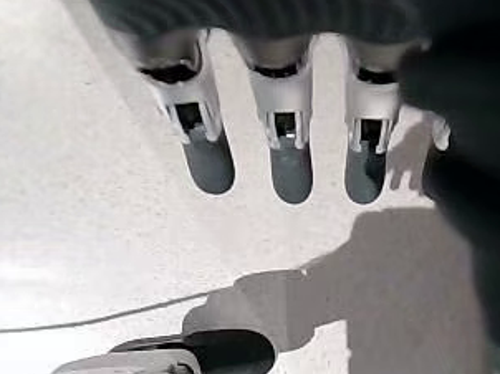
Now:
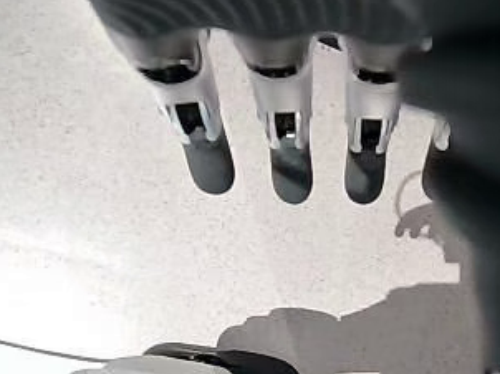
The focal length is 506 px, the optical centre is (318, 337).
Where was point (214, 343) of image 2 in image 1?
[176, 330]
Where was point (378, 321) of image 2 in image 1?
[333, 267]
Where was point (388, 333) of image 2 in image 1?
[346, 276]
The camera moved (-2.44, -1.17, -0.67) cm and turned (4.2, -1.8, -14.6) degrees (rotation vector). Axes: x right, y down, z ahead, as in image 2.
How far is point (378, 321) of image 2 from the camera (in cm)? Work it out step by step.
Same point in image 1: (333, 267)
Lens distortion: small
Without the rotation = (333, 267) rotated by (-4.2, 1.8, 14.6) degrees = (361, 312)
Shift in x = 361 - 378 = -17 px
Pixels from centre = 361 - 318 = 43 px
Depth = (focal length * move right - pixels from centre * move ahead) / shift = (506 * (-2.44) - 43 * (-0.67)) / (-17) = (-1234.64 - (-28.81)) / (-17) = -1205.83 / (-17) = 70.9 cm
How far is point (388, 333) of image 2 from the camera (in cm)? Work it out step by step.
Same point in image 1: (346, 276)
Lens distortion: small
Without the rotation = (346, 276) rotated by (-4.2, 1.8, 14.6) degrees = (371, 324)
Shift in x = 371 - 388 = -17 px
Pixels from centre = 371 - 318 = 53 px
Depth = (focal length * move right - pixels from centre * move ahead) / shift = (506 * (-2.44) - 53 * (-0.67)) / (-17) = (-1234.64 - (-35.51)) / (-17) = -1199.13 / (-17) = 70.5 cm
